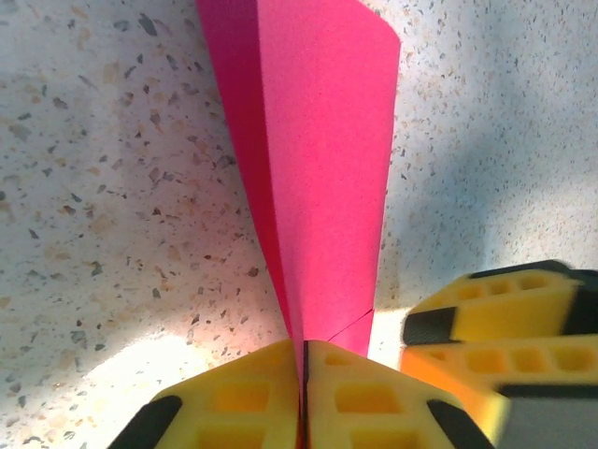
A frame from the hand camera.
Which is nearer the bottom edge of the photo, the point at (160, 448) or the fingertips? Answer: the point at (160, 448)
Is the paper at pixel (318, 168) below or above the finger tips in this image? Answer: above
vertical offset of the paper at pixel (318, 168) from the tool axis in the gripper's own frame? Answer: up: 34 millimeters
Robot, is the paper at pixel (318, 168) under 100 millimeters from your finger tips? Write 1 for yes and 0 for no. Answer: 1
